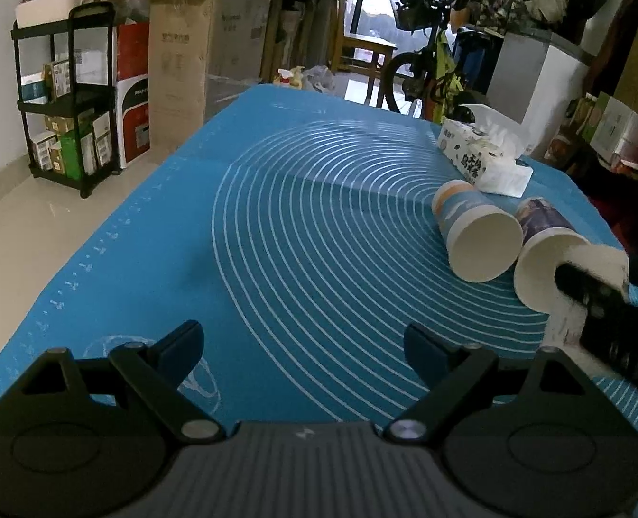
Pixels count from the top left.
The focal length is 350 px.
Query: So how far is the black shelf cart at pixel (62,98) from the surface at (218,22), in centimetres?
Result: 54.2 centimetres
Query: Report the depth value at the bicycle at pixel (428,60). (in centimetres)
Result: 136.7 centimetres
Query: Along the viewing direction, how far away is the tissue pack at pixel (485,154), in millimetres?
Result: 404 millimetres
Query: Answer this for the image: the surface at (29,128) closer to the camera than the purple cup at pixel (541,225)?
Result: No
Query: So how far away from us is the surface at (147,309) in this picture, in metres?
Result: 0.204 metres
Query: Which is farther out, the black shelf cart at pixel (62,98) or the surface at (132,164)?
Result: The surface at (132,164)
